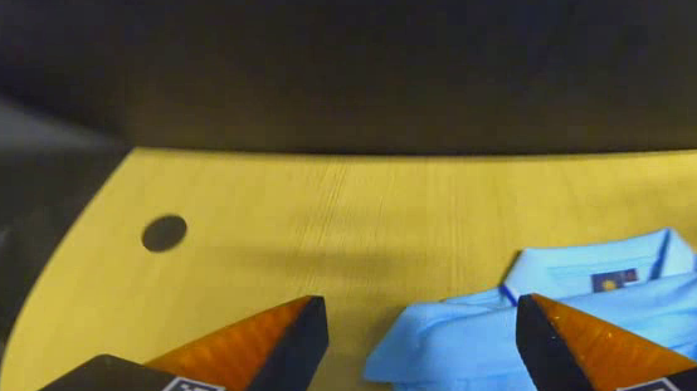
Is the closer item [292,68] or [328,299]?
[292,68]

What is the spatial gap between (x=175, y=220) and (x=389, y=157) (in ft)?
0.83

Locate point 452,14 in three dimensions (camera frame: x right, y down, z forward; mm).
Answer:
(59, -122, 216)

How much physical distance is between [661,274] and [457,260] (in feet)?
0.62

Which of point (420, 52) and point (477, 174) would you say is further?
point (477, 174)

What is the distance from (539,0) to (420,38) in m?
0.08

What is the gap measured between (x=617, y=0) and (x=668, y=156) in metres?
0.30

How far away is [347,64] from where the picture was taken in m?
0.28

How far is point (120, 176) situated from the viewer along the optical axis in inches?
18.96

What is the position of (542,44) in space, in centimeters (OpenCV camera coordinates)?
(12.5, -11.0, 22.6)

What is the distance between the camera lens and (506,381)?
256mm

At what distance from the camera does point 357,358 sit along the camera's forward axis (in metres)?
0.30

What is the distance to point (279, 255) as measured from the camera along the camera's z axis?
378 mm

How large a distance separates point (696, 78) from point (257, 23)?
34.0cm

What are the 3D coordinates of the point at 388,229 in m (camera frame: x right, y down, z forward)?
(0.036, 0.036, 0.381)

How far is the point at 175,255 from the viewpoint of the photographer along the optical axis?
39.0 centimetres

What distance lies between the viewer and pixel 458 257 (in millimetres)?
347

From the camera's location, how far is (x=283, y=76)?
11.65 inches

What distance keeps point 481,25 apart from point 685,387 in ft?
0.78

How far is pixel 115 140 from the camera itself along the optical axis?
1.527 ft

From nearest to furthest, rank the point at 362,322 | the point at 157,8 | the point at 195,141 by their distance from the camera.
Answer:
the point at 157,8, the point at 362,322, the point at 195,141

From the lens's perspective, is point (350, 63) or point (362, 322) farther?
point (362, 322)

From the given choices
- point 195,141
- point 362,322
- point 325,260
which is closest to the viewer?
point 362,322
